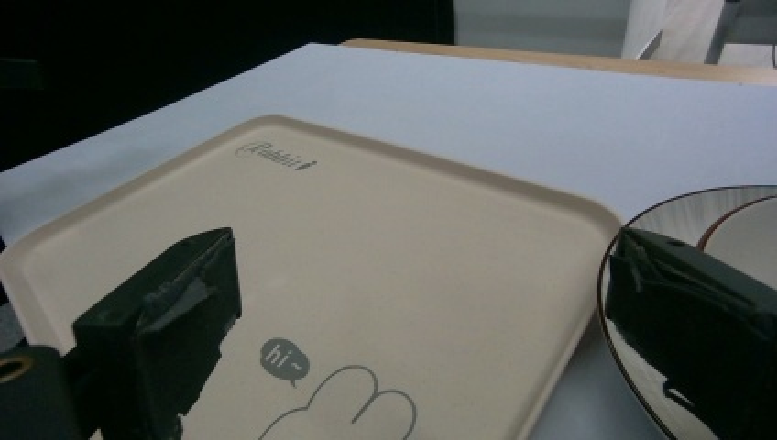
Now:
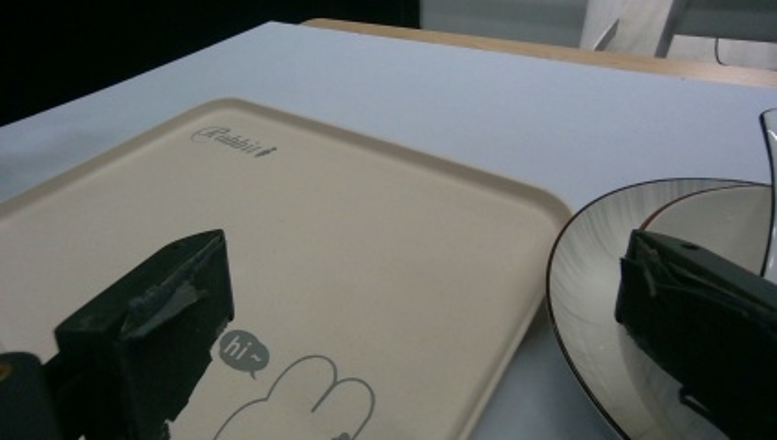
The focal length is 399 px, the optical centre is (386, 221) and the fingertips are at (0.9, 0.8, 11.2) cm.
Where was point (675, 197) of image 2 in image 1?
[739, 204]
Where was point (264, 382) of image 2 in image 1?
[305, 391]
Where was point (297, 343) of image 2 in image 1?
[337, 353]
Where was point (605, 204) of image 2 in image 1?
[659, 213]
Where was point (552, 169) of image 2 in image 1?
[599, 179]
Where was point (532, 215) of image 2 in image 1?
[579, 226]
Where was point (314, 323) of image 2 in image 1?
[354, 333]
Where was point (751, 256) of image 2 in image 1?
out of view
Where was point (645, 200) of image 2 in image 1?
[705, 209]
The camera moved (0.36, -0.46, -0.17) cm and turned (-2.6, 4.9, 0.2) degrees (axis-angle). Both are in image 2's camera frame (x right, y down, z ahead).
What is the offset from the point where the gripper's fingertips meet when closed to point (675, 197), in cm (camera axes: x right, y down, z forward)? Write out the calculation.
Same point in image 1: (739, 204)
Lens distortion: small, but the shift is too small to rely on once the turn is undone
Estimated depth ≈ 21.6 cm
Right of the camera ≈ 15.8 cm
Down from the camera ≈ -1.3 cm
From the fingertips = (right, down, depth) - fingertips = (15.8, -1.3, 21.6) - (0.9, 0.8, 11.2) = (14.9, -2.1, 10.4) cm
Between the fingers? no
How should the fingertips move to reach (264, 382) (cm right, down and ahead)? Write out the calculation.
Same point in image 1: (305, 391)
Lens distortion: small
With the camera's turn undone = (305, 391) rotated by (2.6, -4.9, -0.2) degrees = (271, 374)
Shift in y = 374 - 382 = -8 px, too small to triangulate
Estimated depth ≈ 18.6 cm
Right of the camera = (x - centre x) × depth / focal length = (264 - 386) × 18.6 / 399 = -5.7 cm
Down from the camera = (y - centre y) × depth / focal length = (382 - 221) × 18.6 / 399 = 7.5 cm
From the fingertips = (right, down, depth) - fingertips = (-5.7, 7.5, 18.6) - (0.9, 0.8, 11.2) = (-6.6, 6.7, 7.4) cm
Between the fingers? no
